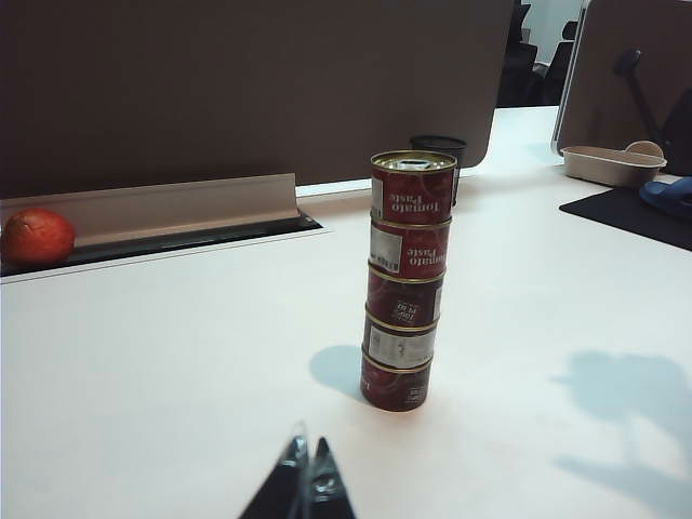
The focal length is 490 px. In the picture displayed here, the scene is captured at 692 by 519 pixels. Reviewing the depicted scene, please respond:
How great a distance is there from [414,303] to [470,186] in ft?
2.055

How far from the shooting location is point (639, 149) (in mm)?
1016

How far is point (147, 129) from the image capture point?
0.631 metres

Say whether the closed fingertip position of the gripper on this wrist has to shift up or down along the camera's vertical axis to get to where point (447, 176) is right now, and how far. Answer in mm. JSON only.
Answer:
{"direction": "up", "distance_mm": 89}

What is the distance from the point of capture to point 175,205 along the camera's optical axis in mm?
653

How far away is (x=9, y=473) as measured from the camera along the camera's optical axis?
296 millimetres

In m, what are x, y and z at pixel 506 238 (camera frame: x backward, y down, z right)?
(-0.678, -0.031, 0.209)

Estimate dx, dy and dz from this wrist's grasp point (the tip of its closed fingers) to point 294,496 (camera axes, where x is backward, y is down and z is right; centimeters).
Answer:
(1.0, 0.3, -0.1)

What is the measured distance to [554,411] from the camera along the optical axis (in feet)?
1.207

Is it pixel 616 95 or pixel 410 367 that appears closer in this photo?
pixel 410 367

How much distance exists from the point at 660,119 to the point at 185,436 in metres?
1.107

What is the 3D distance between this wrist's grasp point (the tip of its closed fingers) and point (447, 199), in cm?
23.2

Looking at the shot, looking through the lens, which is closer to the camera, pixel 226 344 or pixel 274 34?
pixel 226 344

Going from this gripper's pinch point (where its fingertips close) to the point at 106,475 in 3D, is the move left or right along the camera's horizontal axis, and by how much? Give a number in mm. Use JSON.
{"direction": "left", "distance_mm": 141}

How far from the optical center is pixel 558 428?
35.1 cm

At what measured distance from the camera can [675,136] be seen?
1.017 metres

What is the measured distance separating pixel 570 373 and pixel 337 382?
0.638 ft

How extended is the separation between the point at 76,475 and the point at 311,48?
1.949ft

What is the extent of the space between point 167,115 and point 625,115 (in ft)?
2.981

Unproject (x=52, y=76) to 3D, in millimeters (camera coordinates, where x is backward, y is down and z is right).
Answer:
(-558, -209, -343)

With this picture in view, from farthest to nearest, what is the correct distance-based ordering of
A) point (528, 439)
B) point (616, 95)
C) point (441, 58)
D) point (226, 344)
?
point (616, 95) → point (441, 58) → point (226, 344) → point (528, 439)

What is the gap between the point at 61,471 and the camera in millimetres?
299

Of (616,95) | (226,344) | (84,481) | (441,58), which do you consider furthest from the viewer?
(616,95)

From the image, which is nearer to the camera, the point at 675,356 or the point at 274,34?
the point at 675,356

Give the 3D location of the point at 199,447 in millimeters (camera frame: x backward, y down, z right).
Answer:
(-322, 122, -102)

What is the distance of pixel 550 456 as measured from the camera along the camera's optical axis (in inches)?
12.90

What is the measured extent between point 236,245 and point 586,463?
1.459 feet
